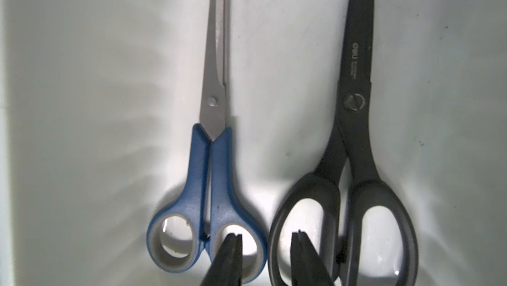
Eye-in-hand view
If the black scissors located at <370, 192> is towed to the left on screen, is it being pulled toward the navy-handled scissors located at <212, 133>?
=> yes
If the black scissors located at <370, 192> slides left in the image, does the sideways gap between it and the navy-handled scissors located at <212, 133> get smaller?
=> yes
